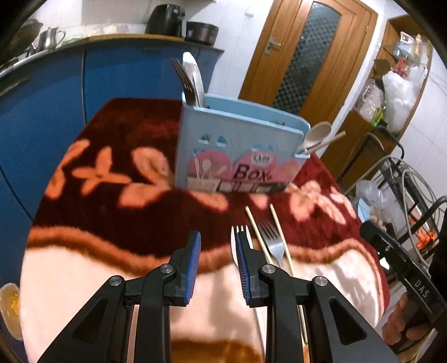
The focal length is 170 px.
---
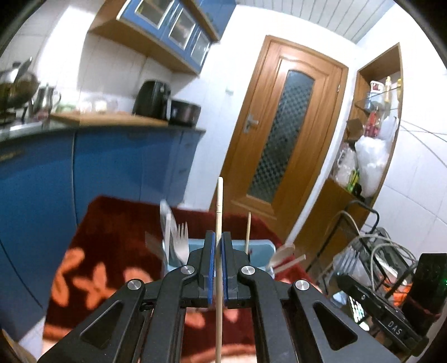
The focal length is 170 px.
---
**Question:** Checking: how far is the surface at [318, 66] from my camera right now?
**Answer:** 108.9 cm

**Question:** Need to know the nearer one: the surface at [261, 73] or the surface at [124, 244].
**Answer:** The surface at [124, 244]

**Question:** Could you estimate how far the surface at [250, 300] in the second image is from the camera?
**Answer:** 6.4 cm

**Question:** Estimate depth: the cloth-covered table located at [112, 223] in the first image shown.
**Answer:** 15.8 cm

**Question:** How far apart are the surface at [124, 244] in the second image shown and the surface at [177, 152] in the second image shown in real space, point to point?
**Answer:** 102.7 cm

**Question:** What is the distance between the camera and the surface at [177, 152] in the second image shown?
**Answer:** 125.0 cm

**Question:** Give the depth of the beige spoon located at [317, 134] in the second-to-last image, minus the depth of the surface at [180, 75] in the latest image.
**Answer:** -118.4 cm

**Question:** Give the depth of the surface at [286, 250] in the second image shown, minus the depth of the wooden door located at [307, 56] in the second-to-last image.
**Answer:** -65.7 cm

